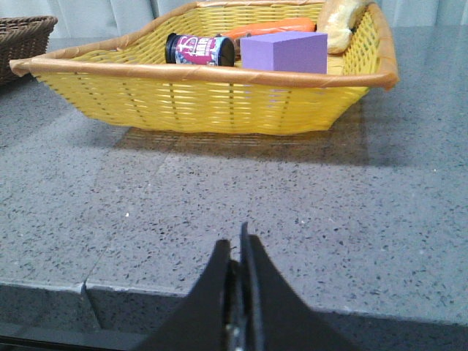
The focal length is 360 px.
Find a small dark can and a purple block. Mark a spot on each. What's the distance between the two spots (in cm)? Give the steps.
Small dark can: pixel (184, 49), depth ≈ 44.9 cm
Purple block: pixel (295, 51), depth ≈ 32.1 cm
Offset in the image plane ≈ 12.3 cm
Depth offset = 44.9 − 32.1 = 12.8 cm
Straight-line distance = √(offset in the image plane² + depth offset²) = √(12.3² + 12.8²) = 17.8 cm
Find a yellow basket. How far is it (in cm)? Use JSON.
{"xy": [119, 80], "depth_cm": 27.4}
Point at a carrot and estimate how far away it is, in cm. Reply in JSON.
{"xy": [297, 23], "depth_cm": 53.3}
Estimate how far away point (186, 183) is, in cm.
27.0
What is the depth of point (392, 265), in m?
0.19
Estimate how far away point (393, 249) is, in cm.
20.1
